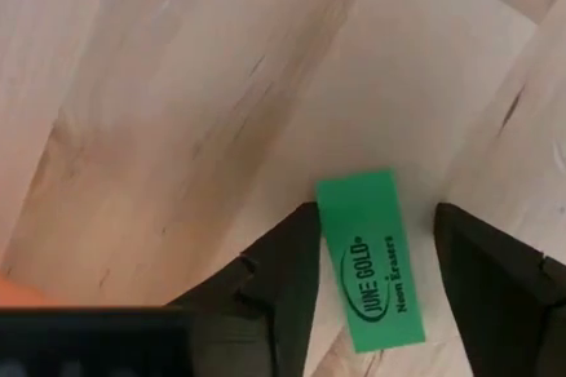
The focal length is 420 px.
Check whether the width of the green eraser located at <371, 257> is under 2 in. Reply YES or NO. YES
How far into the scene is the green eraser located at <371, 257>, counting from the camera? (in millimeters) 99 mm
